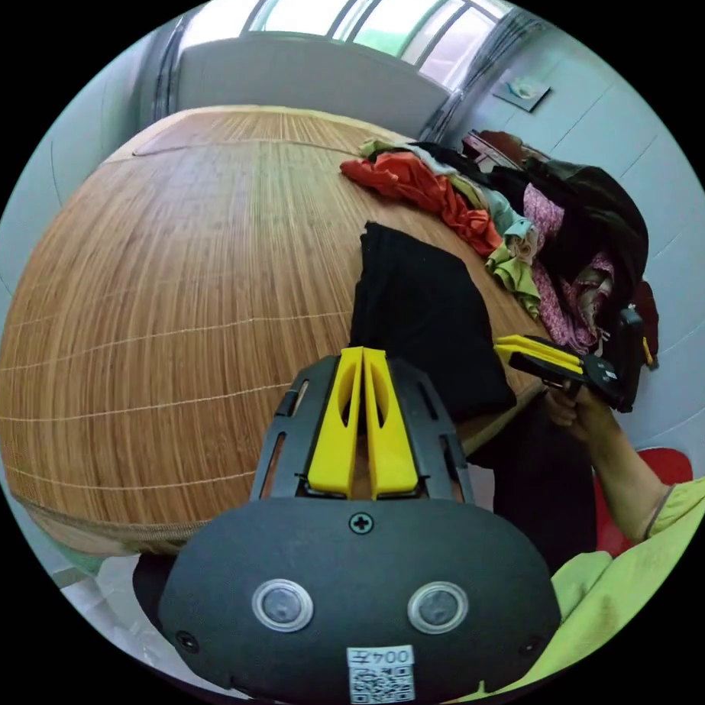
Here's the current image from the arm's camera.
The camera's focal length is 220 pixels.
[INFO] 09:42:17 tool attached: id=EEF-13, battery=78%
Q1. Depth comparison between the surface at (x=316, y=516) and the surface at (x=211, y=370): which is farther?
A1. the surface at (x=211, y=370)

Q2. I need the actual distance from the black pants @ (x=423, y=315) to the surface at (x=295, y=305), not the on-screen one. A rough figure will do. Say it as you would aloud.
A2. sixteen centimetres

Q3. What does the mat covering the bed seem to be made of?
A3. Bamboo or wood strips

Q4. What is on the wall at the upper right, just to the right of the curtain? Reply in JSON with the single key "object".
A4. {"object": "small picture"}

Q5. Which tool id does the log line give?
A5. EEF-13

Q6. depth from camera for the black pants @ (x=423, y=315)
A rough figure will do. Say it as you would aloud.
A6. twenty-seven centimetres

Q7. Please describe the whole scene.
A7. A bed covered with a brown slatted mat stands in a room with pale walls and a window at the far end. A folded black garment lies near the front, with a pile of colourful clothes along the right side. A person in a yellow-green top is holding a gripper with yellow fingers on the right, and another such gripper is in the foreground.

